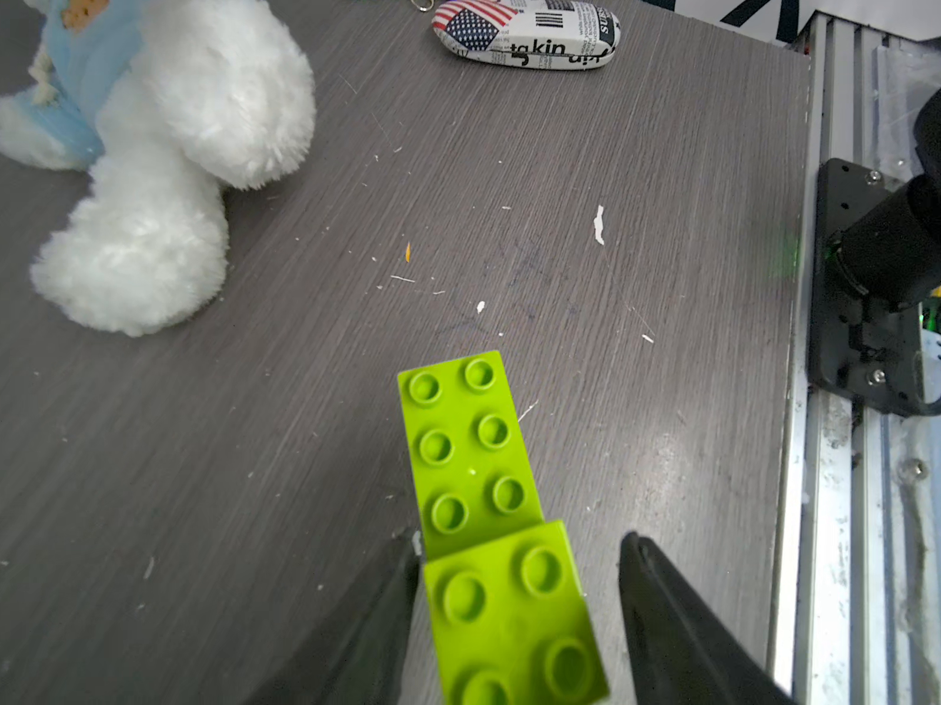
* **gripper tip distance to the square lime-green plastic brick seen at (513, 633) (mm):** 17
